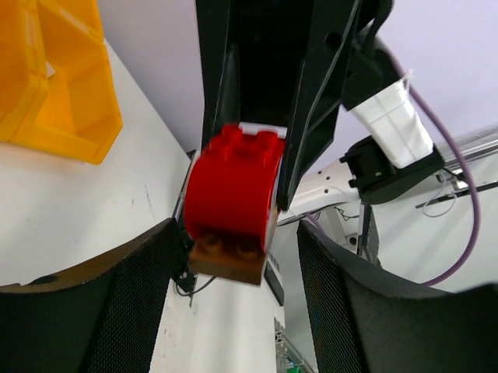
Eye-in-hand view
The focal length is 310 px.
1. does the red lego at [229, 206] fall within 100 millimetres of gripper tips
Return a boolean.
True
